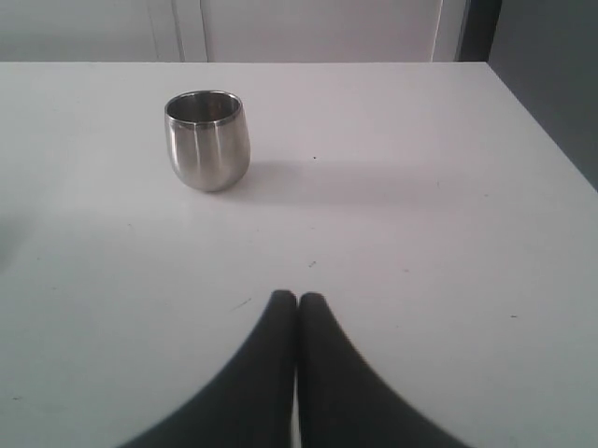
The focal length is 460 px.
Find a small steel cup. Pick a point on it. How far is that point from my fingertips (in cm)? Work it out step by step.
Where the fingertips would meet: at (296, 326), depth ≈ 12.0 cm
Small steel cup: at (206, 125), depth ≈ 38.6 cm
Ahead = object depth - fingertip depth = 38.6 - 12.0 = 26.6 cm
Right of the fingertips ≈ -7.6 cm
Down from the fingertips ≈ -9.8 cm
Straight-line distance = √(ahead² + right² + down²) = √(26.6² + (-7.6)² + (-9.8)²) = 29.3 cm
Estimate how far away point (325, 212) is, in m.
0.411
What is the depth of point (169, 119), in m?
0.393
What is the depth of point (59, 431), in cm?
25.6
